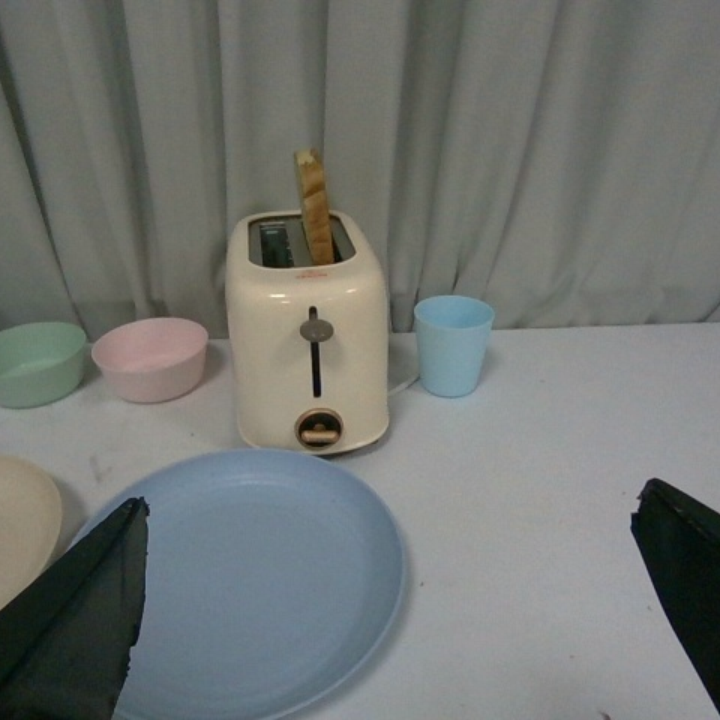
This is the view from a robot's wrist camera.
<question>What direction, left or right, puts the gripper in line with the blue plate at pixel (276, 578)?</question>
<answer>Left.</answer>
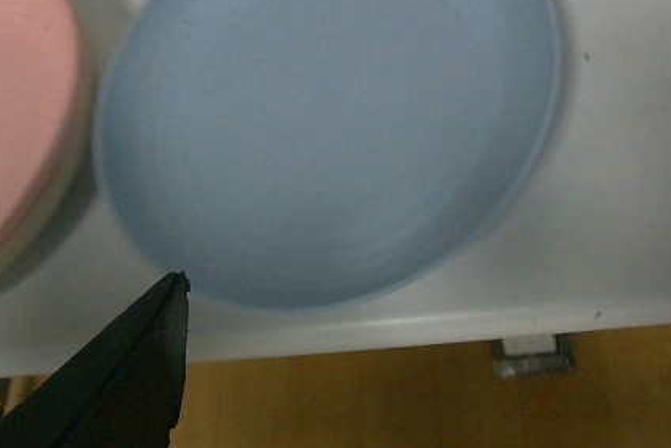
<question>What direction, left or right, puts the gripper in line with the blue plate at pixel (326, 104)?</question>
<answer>Left.</answer>
